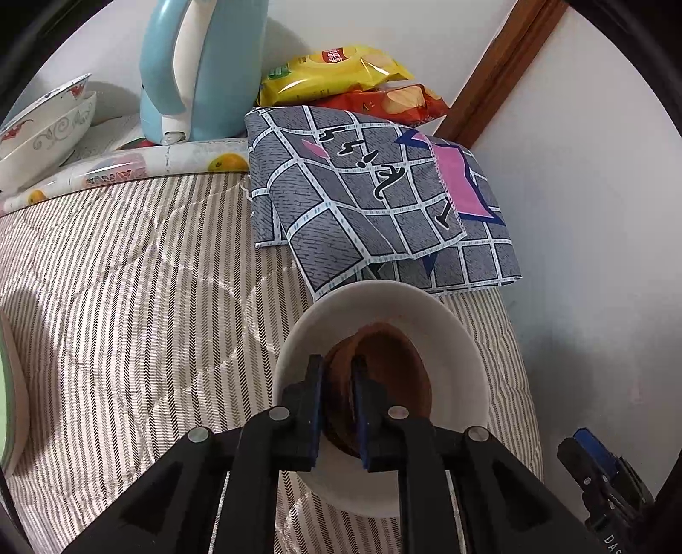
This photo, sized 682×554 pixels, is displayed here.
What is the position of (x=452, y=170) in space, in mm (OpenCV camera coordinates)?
(120, -132, 231)

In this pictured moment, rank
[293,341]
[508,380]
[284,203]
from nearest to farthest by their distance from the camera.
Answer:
[293,341] → [284,203] → [508,380]

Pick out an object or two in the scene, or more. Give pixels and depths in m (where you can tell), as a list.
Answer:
- white bowl [426, 307]: 0.146 m
- checked cloth [375, 200]: 0.201 m
- pale blue kettle [200, 73]

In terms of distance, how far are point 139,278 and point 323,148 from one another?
0.579 ft

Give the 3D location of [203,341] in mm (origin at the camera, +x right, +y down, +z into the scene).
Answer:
(-86, 29, 150)

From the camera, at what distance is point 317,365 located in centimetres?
10.4

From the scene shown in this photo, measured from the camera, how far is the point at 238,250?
0.187m

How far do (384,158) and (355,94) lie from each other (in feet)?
0.359

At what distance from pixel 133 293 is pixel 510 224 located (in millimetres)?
496

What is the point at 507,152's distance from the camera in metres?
0.326

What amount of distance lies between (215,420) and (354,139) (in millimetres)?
238

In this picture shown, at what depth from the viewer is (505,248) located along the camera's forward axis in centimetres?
23.4

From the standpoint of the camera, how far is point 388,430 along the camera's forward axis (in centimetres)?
7.3

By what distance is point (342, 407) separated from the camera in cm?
10.2

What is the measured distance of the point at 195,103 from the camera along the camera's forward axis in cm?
16.8

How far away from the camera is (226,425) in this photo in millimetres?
133

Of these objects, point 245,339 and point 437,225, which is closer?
point 245,339

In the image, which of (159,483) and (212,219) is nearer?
(159,483)
